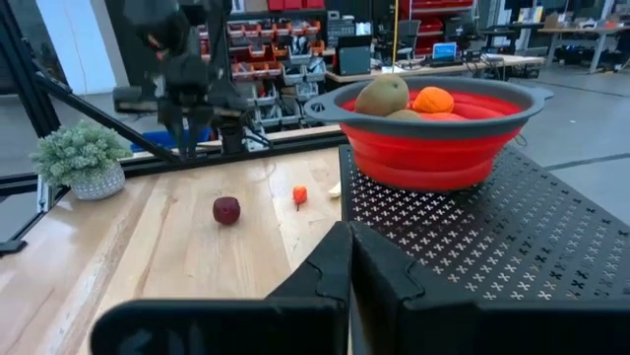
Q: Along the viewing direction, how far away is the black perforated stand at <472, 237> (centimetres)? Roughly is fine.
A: 24 cm
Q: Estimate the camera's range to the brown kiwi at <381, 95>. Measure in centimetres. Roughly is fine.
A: 32 cm
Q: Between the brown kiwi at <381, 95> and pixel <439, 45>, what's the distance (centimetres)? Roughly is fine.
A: 270 cm
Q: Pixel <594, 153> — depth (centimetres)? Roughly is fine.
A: 280 cm
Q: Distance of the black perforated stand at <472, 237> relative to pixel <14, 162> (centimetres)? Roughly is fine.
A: 374 cm
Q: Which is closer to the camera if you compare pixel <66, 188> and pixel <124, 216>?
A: pixel <124, 216>
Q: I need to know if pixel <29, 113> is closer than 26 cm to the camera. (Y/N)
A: N
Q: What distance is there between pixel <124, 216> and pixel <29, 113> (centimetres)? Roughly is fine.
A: 30 cm
